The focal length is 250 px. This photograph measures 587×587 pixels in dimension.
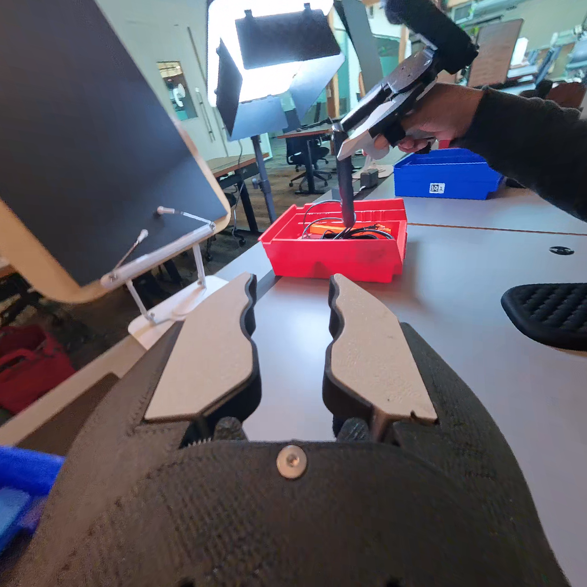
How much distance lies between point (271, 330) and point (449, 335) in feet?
0.944

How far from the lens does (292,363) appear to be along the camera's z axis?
387mm

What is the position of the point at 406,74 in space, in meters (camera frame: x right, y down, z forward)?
(0.144, -0.281, 0.316)

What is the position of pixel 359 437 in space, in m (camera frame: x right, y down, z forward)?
(0.015, 0.033, 0.057)

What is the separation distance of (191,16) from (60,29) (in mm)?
5859

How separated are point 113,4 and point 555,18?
6481 millimetres

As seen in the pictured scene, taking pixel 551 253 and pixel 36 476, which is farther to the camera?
pixel 551 253

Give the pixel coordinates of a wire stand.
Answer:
(165, 254)

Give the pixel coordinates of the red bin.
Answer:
(333, 257)

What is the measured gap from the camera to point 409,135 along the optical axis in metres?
0.363

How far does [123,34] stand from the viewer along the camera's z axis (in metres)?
3.506

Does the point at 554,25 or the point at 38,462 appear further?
the point at 554,25

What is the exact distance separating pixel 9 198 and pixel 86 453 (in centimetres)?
44.4

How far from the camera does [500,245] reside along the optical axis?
534mm

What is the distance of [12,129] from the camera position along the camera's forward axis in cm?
32.5

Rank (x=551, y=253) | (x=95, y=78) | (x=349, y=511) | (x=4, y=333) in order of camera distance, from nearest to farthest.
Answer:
(x=349, y=511) < (x=95, y=78) < (x=551, y=253) < (x=4, y=333)

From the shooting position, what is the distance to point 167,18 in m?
3.893

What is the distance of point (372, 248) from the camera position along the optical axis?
17.78 inches

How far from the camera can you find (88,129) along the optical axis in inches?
14.87
